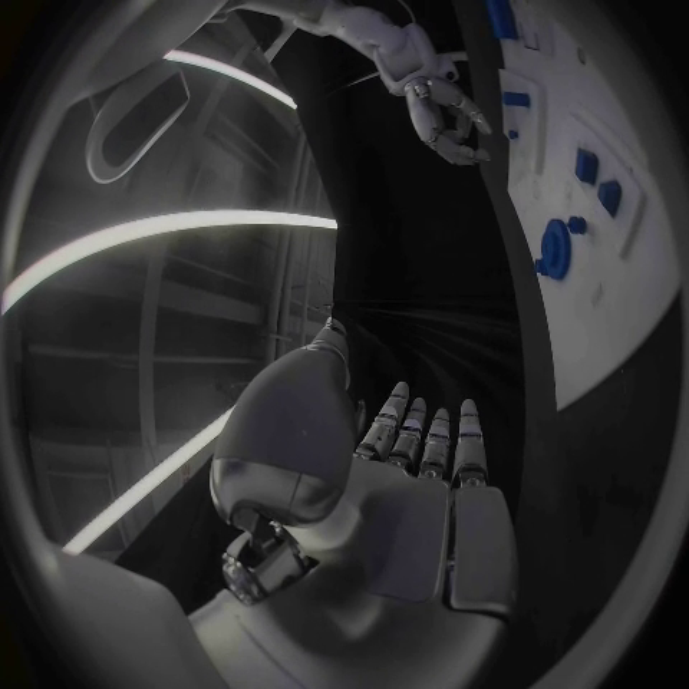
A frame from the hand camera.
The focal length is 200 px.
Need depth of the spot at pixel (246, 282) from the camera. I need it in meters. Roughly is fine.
About 2.04 meters.
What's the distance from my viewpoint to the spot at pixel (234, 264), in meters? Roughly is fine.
About 1.88 meters.
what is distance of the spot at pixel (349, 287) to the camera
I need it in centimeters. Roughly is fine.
About 148 centimeters.
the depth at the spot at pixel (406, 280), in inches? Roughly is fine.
About 47 inches.
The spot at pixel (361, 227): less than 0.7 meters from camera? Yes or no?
No.
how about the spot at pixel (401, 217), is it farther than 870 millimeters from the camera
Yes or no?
Yes.
